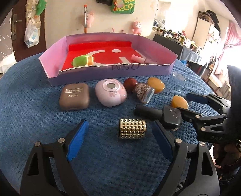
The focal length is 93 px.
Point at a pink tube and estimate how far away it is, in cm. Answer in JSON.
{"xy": [140, 58], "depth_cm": 25.2}
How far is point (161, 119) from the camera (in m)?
0.12
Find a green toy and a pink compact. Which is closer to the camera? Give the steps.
Green toy: at (80, 60), depth ≈ 17.3 cm
Pink compact: at (111, 94), depth ≈ 13.1 cm
Compare the depths: 13.1 < 17.3
Closer: pink compact
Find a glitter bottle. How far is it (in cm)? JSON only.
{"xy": [143, 92], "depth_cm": 14.3}
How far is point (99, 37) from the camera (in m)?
0.29
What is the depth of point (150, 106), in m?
0.15
